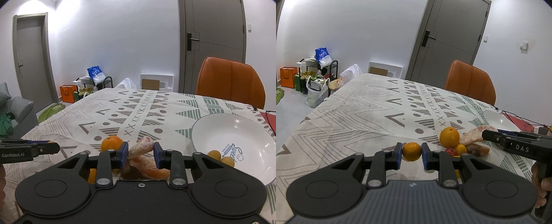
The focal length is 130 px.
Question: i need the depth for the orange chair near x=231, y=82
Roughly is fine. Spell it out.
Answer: Six hundred fifteen millimetres.

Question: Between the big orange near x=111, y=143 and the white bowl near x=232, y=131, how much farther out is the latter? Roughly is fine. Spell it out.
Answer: Thirty-three millimetres.

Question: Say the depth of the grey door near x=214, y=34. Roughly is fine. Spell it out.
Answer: One thousand one hundred sixty-five millimetres.

